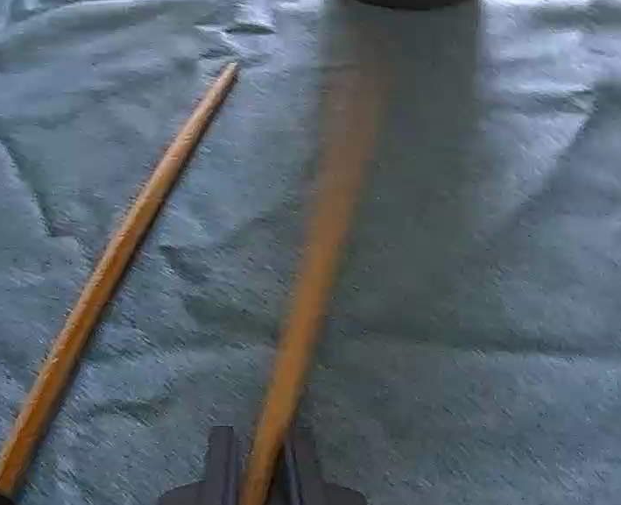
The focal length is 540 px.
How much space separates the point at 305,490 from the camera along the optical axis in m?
0.094

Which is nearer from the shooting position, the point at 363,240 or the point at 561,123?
the point at 363,240

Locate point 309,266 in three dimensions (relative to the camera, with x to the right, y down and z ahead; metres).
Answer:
(0.000, 0.004, 0.155)

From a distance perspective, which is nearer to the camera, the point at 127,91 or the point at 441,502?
the point at 441,502

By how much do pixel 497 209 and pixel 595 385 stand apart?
0.062m

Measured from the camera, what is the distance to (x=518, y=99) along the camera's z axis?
0.190 metres

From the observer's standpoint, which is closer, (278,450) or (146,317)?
(278,450)

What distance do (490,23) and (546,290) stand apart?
0.451 ft

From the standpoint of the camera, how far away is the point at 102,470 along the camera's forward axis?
0.417ft

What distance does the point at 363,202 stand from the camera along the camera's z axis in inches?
6.62

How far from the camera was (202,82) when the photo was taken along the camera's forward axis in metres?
0.214

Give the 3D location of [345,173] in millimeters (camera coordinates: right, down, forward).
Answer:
(12, -26, 176)

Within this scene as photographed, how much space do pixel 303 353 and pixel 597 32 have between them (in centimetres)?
20.4

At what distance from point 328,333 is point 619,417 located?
84mm

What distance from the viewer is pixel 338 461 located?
124 millimetres

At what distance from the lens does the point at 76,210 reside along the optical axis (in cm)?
18.2

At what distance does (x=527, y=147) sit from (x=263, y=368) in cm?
11.7

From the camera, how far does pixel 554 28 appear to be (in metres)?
0.216

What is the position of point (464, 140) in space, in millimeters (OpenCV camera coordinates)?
(54, -39, 180)

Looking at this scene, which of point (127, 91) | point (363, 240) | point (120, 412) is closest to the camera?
point (120, 412)

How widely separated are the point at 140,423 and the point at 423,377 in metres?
0.076

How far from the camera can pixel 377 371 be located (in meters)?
0.137

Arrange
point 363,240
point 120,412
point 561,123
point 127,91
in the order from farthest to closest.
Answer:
point 127,91
point 561,123
point 363,240
point 120,412
